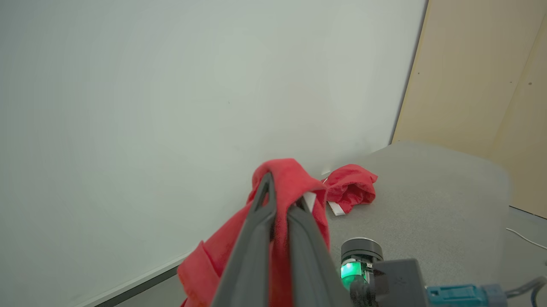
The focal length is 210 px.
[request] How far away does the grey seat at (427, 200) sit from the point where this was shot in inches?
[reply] 23.8 inches
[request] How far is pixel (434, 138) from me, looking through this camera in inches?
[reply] 51.7 inches
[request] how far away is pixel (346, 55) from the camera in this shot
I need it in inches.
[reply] 38.7 inches
